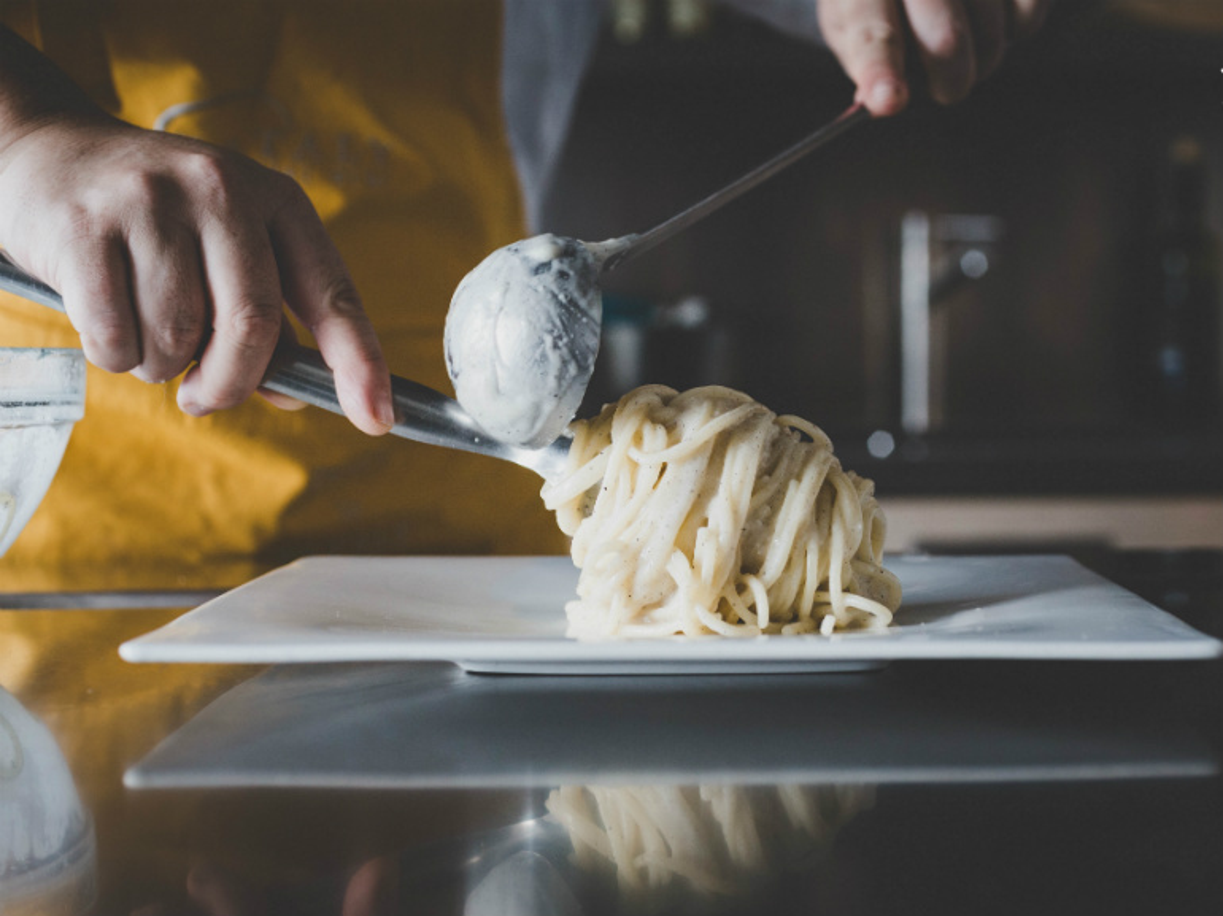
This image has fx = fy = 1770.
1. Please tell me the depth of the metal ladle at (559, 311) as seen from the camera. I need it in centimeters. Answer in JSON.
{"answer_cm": 55.8}
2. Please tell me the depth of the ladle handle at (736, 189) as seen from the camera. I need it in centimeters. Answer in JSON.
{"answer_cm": 64.9}
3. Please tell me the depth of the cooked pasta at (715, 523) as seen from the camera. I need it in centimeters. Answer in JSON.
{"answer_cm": 60.4}
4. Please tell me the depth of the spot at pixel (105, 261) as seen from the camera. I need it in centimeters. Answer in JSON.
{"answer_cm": 55.4}
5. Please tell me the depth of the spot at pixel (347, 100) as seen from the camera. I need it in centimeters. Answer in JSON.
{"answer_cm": 85.7}
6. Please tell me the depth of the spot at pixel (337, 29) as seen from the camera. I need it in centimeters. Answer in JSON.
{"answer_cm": 84.6}
